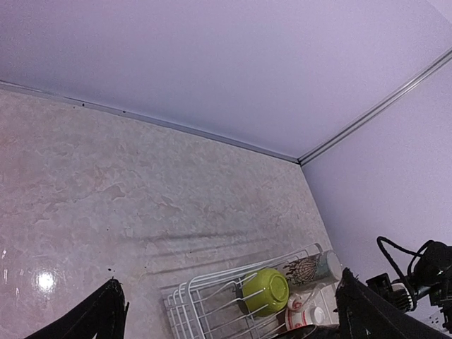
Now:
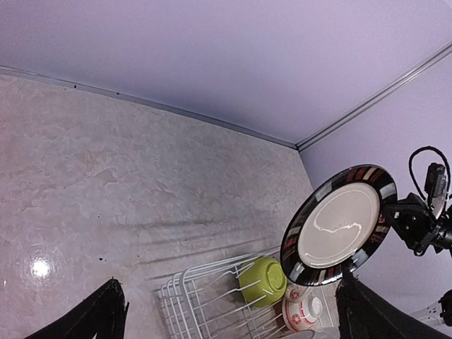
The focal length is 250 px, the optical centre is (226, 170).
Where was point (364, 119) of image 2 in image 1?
[364, 131]
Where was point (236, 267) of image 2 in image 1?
[239, 278]
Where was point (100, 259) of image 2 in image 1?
[109, 270]
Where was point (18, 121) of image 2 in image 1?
[29, 137]
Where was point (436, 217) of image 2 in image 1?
moved
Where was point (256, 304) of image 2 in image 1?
[258, 313]
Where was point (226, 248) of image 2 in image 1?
[230, 260]
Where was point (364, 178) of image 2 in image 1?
moved
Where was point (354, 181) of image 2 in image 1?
moved
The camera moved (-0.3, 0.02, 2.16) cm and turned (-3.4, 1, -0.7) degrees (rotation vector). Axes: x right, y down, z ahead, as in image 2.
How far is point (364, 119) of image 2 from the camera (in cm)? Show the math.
Same point in image 1: (364, 131)
Lens distortion: too large to triangulate
Depth by eye ≈ 87.7 cm
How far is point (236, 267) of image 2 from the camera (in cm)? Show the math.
Same point in image 1: (239, 278)
Lens distortion: too large to triangulate
Depth by eye ≈ 47.8 cm
